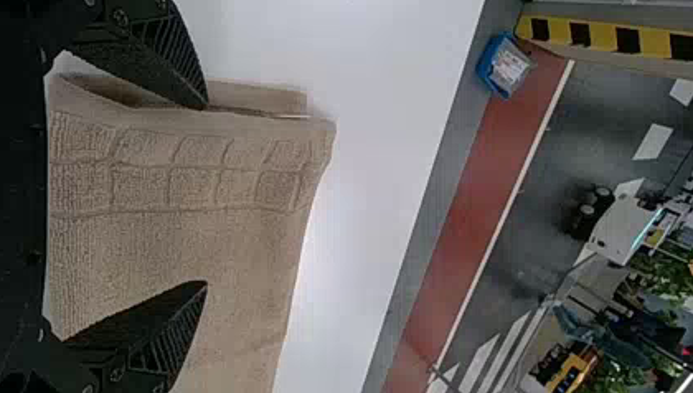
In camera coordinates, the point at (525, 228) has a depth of 335.2 centimetres.
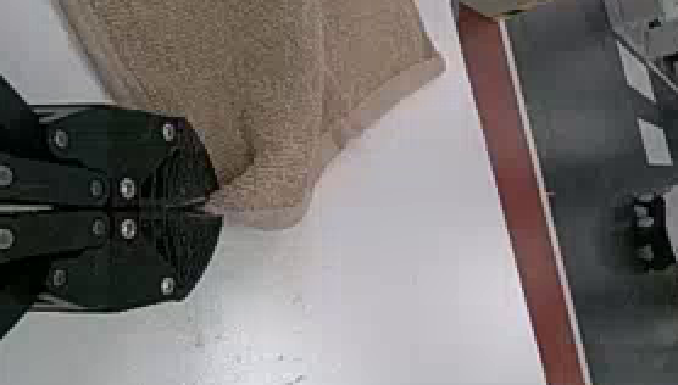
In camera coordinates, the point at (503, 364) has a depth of 38.9 centimetres.
